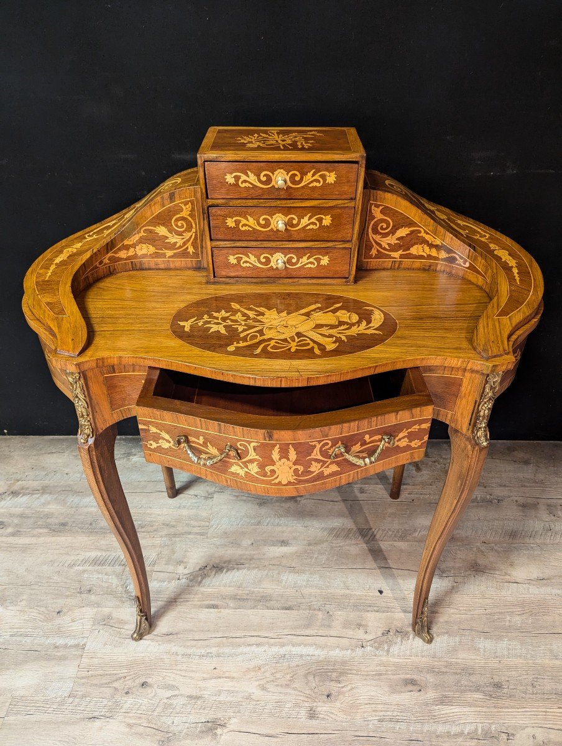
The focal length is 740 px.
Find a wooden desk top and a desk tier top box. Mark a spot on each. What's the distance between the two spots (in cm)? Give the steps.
Wooden desk top: at (389, 284), depth ≈ 132.3 cm
Desk tier top box: at (281, 201), depth ≈ 126.3 cm
Gap across the image ≈ 23.7 cm
Depth gap = 132.3 - 126.3 = 6.0 cm
Total distance = √(gap across the image² + depth gap²) = √(23.7² + 6.0²) = 24.4 cm
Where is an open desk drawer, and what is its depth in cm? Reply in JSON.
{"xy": [282, 430], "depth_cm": 108.3}
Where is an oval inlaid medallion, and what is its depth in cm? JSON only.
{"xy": [282, 325], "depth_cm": 121.0}
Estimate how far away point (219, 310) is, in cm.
125.2
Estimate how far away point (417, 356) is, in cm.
113.9
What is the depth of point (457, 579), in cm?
160.8
